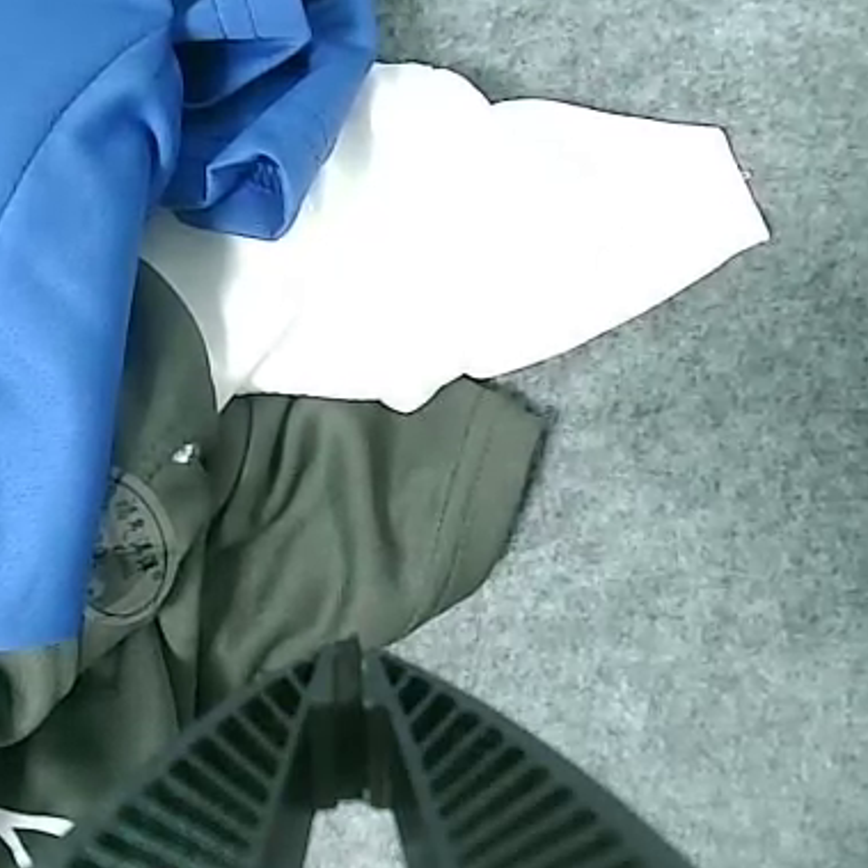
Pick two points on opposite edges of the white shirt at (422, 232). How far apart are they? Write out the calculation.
Real size ~ 12.6 cm
Edges: (193, 347), (648, 119)
Apparent size = sqrt((648 - 193)**2 + (347 - 119)**2) = 509 px
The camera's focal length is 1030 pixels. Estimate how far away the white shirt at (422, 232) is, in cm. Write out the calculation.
Depth = focal length * real size / apparent size = 1030 * 12.6 / 509 = 25.5 cm
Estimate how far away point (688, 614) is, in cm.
25.9
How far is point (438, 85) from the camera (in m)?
0.25
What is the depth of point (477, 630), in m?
0.27
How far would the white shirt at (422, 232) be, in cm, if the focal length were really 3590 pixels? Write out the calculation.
Depth = focal length * real size / apparent size = 3590 * 12.6 / 509 = 88.9 cm
